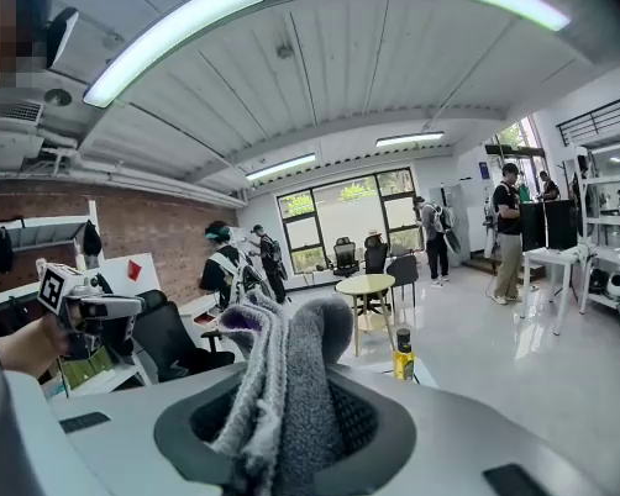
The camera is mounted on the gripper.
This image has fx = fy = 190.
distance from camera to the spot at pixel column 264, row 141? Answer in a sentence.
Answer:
The estimated depth of the spot at pixel column 264, row 141 from the camera is 2.82 meters.
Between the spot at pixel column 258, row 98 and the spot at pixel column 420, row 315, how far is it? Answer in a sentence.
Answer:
The straight-line distance between the spot at pixel column 420, row 315 and the spot at pixel column 258, row 98 is 3.48 meters.
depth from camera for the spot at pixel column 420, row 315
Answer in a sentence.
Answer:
The camera sees the spot at pixel column 420, row 315 at a depth of 2.42 meters.
